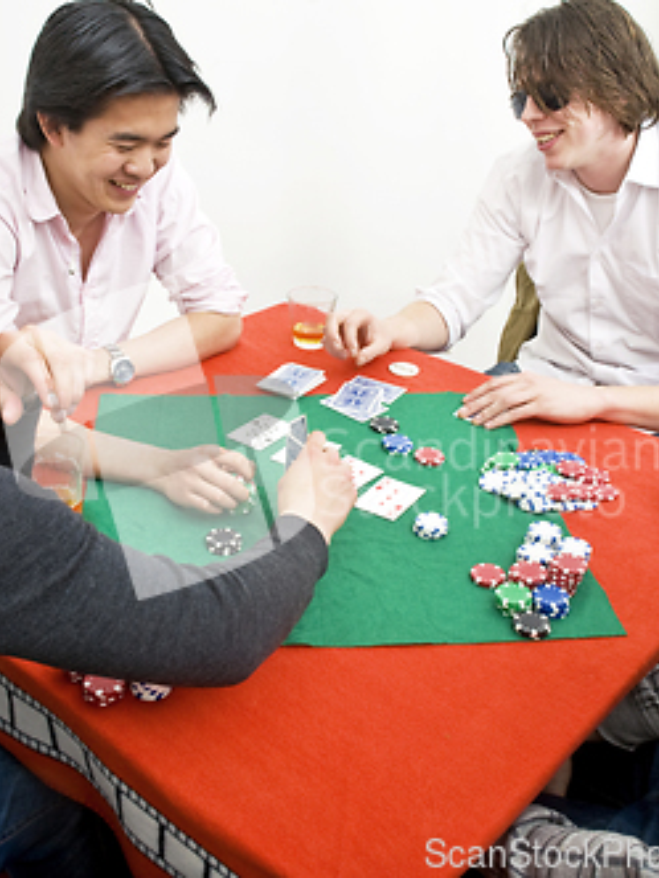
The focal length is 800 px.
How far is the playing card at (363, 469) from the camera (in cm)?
149.5
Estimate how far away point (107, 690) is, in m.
1.008
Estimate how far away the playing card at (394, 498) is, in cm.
141.9
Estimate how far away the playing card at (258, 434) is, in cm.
159.8
